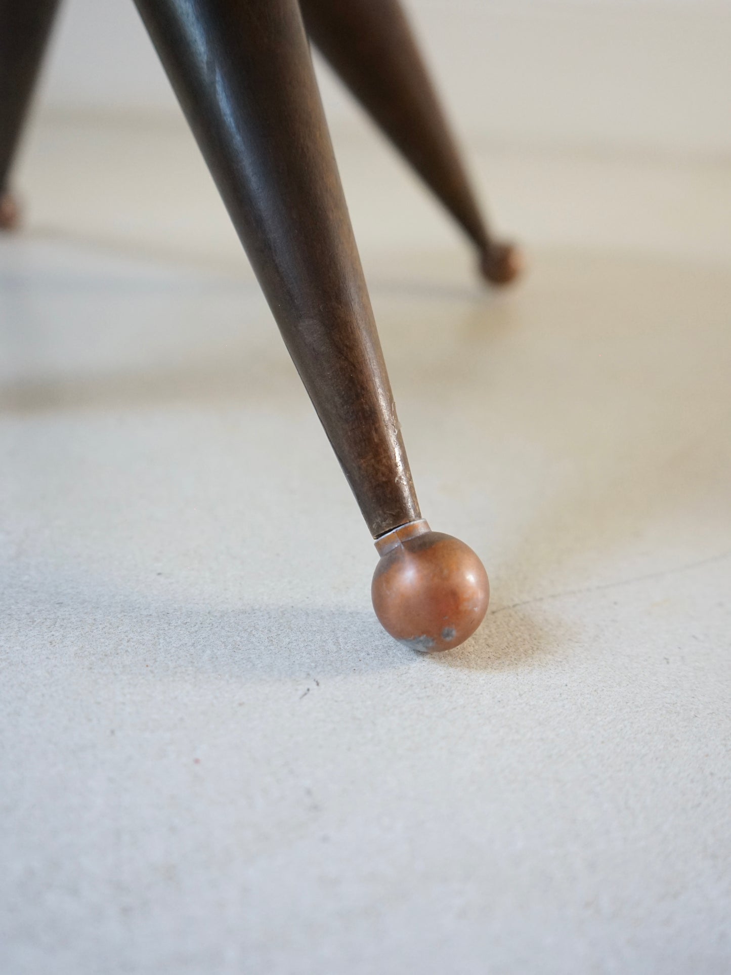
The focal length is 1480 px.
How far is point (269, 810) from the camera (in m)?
0.292
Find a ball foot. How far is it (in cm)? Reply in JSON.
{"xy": [428, 588], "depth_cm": 32.4}
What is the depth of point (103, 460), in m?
0.429
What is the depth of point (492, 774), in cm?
30.3
